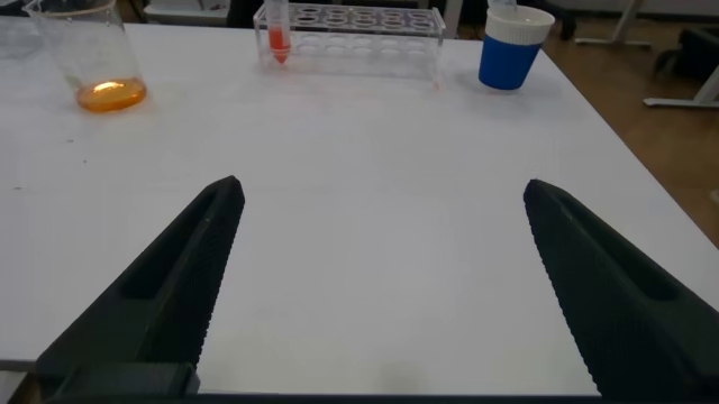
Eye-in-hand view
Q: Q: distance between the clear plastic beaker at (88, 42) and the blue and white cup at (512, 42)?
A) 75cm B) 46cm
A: B
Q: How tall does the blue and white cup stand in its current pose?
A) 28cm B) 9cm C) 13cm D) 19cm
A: B
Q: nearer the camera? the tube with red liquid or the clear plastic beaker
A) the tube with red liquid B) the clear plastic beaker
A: B
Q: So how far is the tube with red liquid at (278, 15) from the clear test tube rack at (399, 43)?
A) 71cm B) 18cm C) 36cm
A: B
